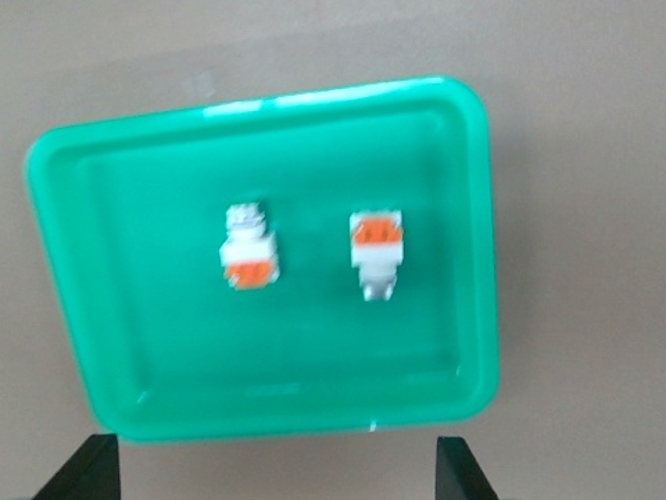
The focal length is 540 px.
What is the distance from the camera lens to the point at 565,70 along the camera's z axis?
14.86 inches

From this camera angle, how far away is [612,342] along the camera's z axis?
436 millimetres

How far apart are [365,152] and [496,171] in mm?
97

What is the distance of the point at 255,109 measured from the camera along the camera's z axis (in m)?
0.367

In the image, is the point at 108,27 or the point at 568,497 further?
the point at 568,497

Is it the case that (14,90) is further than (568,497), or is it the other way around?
(568,497)

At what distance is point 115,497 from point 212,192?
289mm

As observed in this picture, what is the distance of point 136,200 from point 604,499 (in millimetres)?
473

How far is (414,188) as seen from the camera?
406mm

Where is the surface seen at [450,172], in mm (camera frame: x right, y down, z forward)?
(87, -57, 401)

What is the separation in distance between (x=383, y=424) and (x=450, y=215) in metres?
0.173

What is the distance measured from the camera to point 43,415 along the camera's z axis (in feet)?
1.564

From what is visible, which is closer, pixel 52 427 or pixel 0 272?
pixel 0 272

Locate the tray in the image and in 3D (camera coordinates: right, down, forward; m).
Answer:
[143,338], at (-0.161, 0.075, 0.450)

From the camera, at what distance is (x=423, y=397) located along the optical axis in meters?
0.434

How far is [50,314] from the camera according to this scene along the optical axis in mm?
447

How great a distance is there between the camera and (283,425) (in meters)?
0.436

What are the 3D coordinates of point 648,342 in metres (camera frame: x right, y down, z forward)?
(0.251, 0.073, 0.435)
